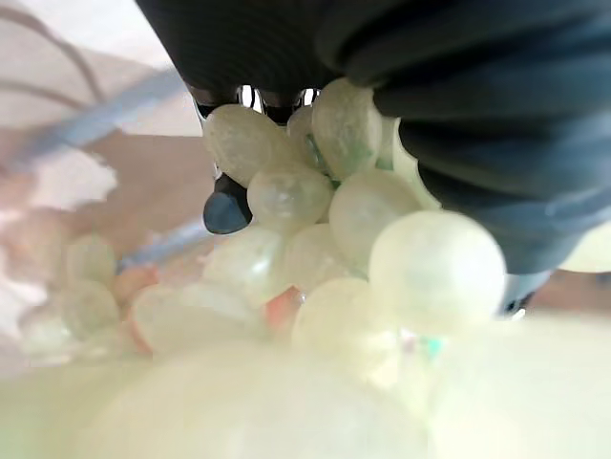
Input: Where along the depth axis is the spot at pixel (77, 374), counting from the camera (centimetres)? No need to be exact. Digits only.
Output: 10
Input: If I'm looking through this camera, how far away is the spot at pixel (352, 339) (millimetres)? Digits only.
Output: 74
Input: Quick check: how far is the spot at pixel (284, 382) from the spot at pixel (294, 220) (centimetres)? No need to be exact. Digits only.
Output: 4
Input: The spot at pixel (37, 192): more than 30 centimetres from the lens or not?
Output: nope
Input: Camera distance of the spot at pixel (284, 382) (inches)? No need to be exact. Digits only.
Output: 3
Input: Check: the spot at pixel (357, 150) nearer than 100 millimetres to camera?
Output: yep
